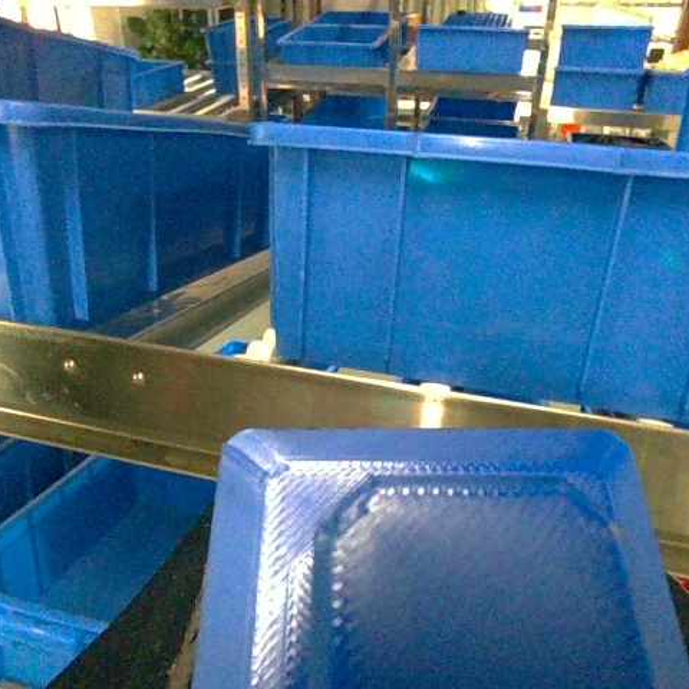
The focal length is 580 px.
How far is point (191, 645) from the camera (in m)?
0.065
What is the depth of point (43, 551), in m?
0.883
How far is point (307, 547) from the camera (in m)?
0.066
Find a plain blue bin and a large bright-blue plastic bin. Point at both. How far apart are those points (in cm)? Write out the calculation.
Plain blue bin: at (42, 584), depth ≈ 89.6 cm
Large bright-blue plastic bin: at (383, 559), depth ≈ 6.5 cm
Difference in the image plane ≈ 58.5 cm
Depth difference = 89.6 - 6.5 = 83.1 cm
Straight-line distance = √(difference in the image plane² + depth difference²) = √(58.5² + 83.1²) = 101.6 cm
